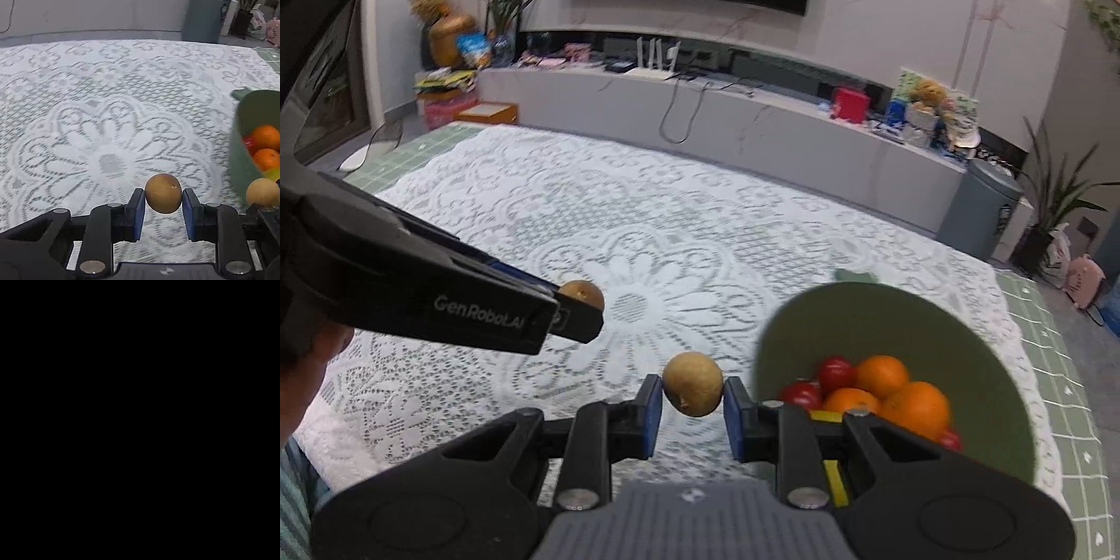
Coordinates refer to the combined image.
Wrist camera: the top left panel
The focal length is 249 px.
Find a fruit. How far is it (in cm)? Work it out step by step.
Location: (164, 193)
Edge pixels: (159, 174), (168, 214)
Size in the image = sqrt((168 - 159)^2 + (214 - 174)^2) = 41 px
Actual size: about 2.6 cm
Depth = focal length * actual size / size in the image = 249 * 2.6 / 41 = 15.8 cm
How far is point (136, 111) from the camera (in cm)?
35.3
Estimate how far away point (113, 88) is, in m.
0.379
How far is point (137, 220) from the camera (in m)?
0.110
